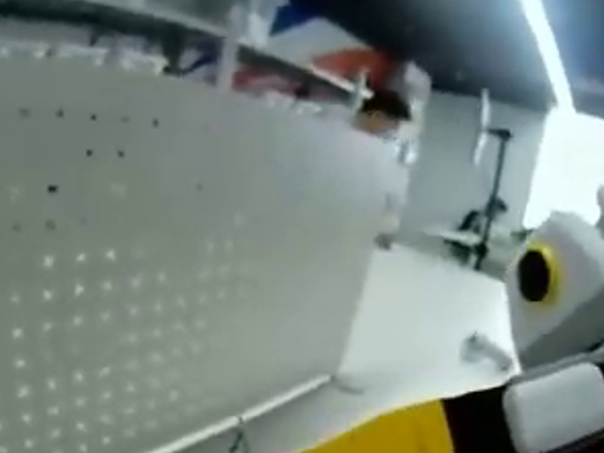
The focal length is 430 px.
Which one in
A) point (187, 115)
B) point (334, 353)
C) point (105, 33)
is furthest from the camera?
point (105, 33)

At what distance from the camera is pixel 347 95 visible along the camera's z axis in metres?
3.98

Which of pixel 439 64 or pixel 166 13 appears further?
pixel 439 64

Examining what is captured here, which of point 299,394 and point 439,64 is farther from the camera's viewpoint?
point 439,64

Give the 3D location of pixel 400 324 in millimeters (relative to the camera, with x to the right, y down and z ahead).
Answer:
(232, 222, 981)

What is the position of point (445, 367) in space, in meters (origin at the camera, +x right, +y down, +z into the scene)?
(0.287, 0.264, 0.790)

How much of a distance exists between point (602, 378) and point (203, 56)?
342.8 centimetres

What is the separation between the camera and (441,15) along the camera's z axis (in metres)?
3.65

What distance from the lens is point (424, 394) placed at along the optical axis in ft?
2.19

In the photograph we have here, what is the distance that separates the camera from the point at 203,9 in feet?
9.48

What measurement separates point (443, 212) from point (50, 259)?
523.3 cm

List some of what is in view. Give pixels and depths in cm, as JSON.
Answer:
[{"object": "white perforated mounting plate", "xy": [44, 279], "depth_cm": 26.8}]

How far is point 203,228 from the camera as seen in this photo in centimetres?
37.9

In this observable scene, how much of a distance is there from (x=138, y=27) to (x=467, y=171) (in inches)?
156.67

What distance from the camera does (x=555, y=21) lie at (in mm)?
3038

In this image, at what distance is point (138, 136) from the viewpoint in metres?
0.30

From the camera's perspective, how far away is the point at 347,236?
579 mm

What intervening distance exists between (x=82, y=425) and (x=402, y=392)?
0.51 m
